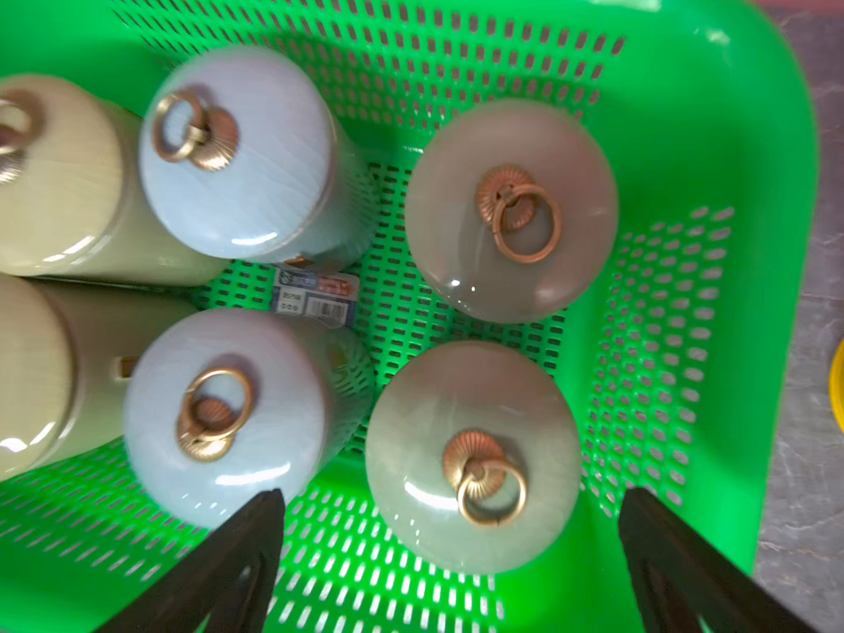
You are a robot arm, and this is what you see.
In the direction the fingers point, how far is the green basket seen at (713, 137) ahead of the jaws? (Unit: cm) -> 8.8 cm
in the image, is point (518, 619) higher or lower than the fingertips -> lower
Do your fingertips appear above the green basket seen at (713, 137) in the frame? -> no
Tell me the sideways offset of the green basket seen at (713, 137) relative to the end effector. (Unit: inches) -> 4.0 in to the right
